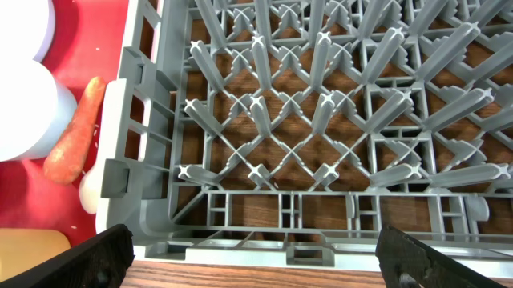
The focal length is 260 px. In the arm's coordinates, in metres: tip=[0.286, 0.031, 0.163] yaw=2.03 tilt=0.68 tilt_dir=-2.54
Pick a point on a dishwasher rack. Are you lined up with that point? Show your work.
Dishwasher rack: pixel (321, 120)
Going straight down, the gripper lands at: (273, 219)
Gap right in the picture ~ 0.044 m
Gap up in the picture ~ 0.082 m
Picture right, in the arm's axes = (cos(yaw), sin(yaw)) = (cos(2.03), sin(2.03)) = (-0.443, 0.896)
Picture up, in the arm's axes = (-sin(yaw), cos(yaw)) = (-0.896, -0.443)
Move = gap right * picture right + gap up * picture up = 0.044 * (-0.443, 0.896) + 0.082 * (-0.896, -0.443) = (-0.093, 0.003) m
Target = tip + move = (0.286, 0.031) + (-0.093, 0.003) = (0.193, 0.034) m
Length of the move = sqrt((-0.093)**2 + 0.003**2) = 0.093 m
Lined up (within 0.02 m)? 0.093 >= 0.02, so no
